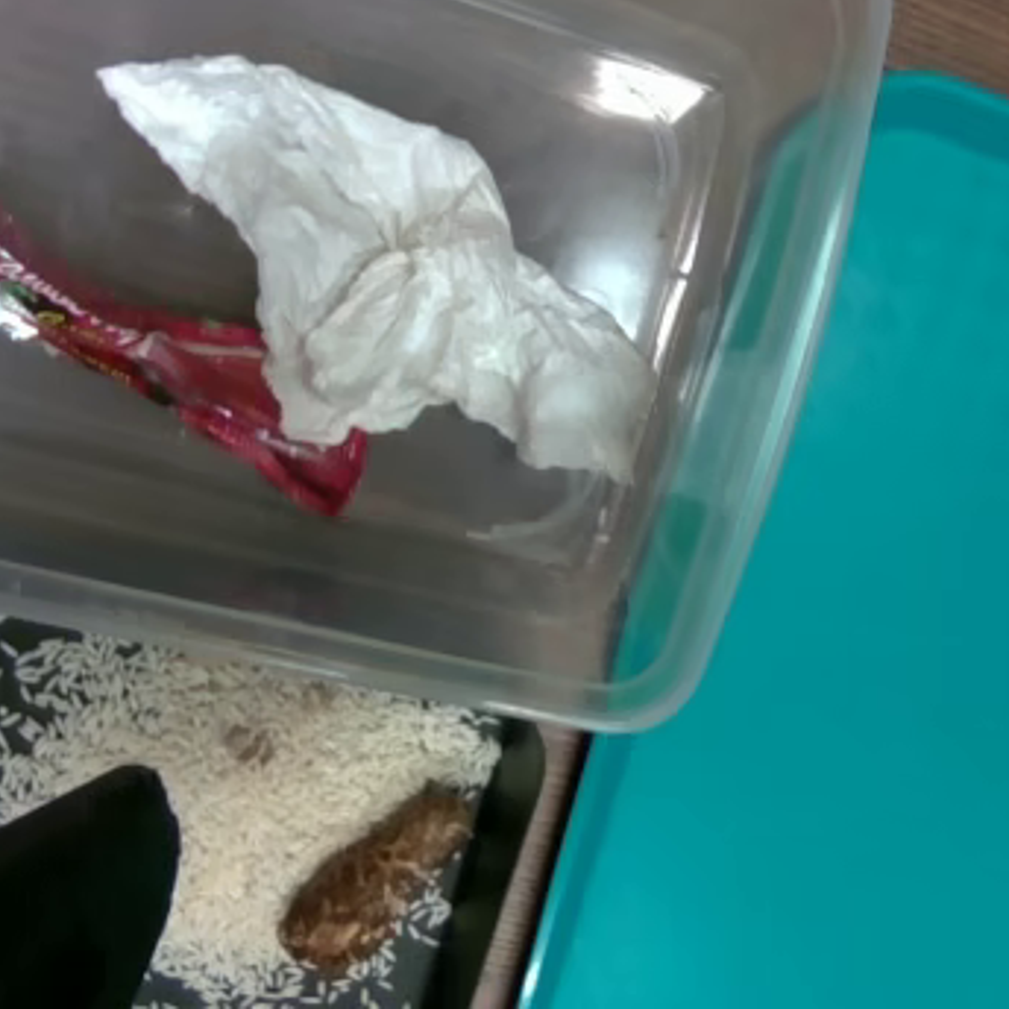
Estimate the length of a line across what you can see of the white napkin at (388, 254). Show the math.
Physical size ≈ 8.0 cm
Endpoints: (271, 351), (488, 172)
Apparent size = √((488 - 271)² + (351 - 172)²) = 281 px
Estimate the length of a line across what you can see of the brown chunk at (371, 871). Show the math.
Physical size ≈ 2.6 cm
Endpoints: (348, 848), (406, 906)
Apparent size = √((406 - 348)² + (906 - 848)²) = 82 px
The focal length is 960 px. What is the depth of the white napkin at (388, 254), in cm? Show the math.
Distance = focal length · physical size / apparent size = 960 · 8.0 / 281 = 27.3 cm
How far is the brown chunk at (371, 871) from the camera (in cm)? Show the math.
Distance = focal length · physical size / apparent size = 960 · 2.6 / 82 = 30.4 cm
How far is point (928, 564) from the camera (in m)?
0.335
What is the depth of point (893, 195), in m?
0.313
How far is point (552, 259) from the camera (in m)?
0.301
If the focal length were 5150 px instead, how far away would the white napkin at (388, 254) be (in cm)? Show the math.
Distance = focal length · physical size / apparent size = 5150 · 8.0 / 281 = 146.6 cm
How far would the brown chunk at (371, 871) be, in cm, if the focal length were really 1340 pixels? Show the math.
Distance = focal length · physical size / apparent size = 1340 · 2.6 / 82 = 42.5 cm
